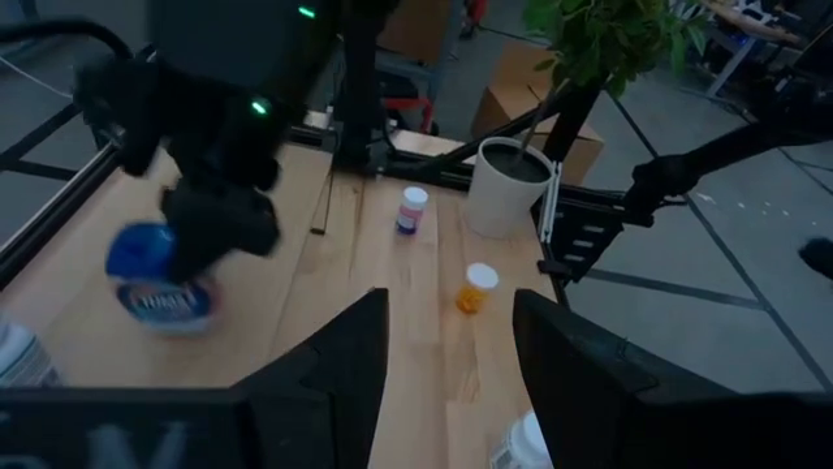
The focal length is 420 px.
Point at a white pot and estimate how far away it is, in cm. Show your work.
Pixel: (501, 199)
Endpoints: (472, 177), (534, 202)
Span in pixels = sqrt((534 - 472)**2 + (202 - 177)**2) = 67 px
Physical span ~ 10.9 cm
Depth = focal length * physical span / span in pixels = 420 * 10.9 / 67 = 68.3 cm
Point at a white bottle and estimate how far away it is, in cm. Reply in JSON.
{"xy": [525, 430], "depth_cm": 41.3}
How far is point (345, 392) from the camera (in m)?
0.064
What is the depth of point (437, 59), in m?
2.576
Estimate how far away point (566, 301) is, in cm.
68.4
